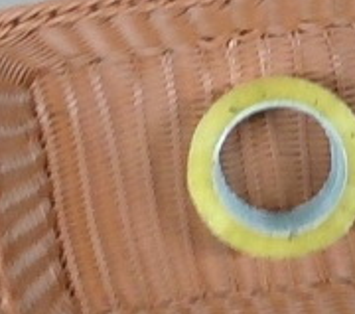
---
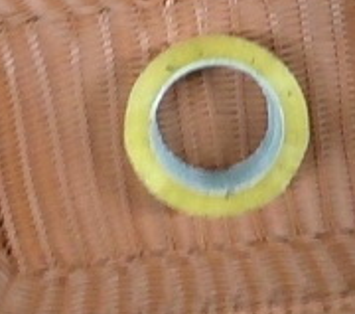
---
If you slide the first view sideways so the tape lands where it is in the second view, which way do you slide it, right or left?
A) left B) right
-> A) left
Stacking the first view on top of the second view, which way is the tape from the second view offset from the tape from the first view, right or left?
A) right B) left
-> B) left
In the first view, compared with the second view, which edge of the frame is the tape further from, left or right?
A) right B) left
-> B) left
